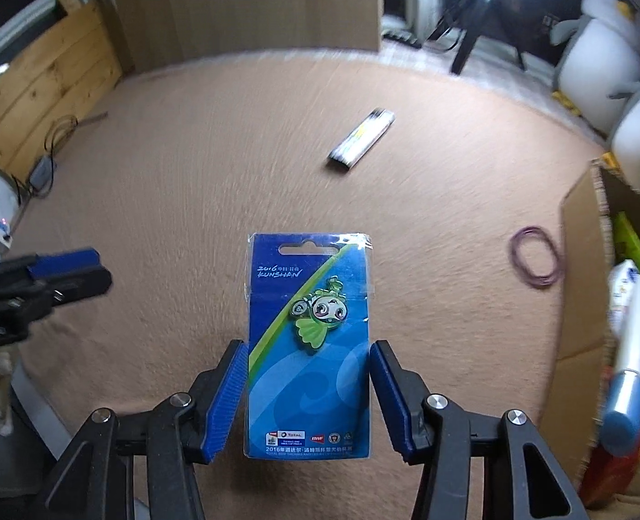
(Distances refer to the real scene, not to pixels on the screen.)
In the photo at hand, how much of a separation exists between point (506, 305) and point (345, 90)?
0.908ft

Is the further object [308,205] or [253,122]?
[253,122]

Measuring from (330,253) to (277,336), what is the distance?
44mm

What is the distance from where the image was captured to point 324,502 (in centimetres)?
12.6

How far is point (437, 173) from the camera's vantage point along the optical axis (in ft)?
0.720

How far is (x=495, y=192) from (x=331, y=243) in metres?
0.173

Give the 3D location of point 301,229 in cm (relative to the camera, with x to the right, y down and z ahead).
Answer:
(-1.3, -2.3, 20.9)

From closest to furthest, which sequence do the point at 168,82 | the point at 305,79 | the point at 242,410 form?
1. the point at 242,410
2. the point at 305,79
3. the point at 168,82

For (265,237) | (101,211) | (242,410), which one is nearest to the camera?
(265,237)

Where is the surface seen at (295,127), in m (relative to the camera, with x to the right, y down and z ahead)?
(-0.024, -0.134, 0.262)

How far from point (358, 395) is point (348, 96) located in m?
0.295

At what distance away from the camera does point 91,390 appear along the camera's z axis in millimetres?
168

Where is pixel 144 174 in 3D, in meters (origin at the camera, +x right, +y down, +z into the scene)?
(-0.199, -0.101, 0.269)

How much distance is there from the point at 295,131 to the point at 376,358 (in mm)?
232

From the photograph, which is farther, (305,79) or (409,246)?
(305,79)

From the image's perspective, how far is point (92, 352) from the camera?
0.184 metres

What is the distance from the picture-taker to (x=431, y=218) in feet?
0.660

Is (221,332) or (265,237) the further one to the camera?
(221,332)

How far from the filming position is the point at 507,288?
17.1 centimetres

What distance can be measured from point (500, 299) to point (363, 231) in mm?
112

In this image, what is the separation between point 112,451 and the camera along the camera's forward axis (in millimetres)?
46

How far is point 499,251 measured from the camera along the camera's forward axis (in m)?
0.183

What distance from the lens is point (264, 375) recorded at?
0.364 feet
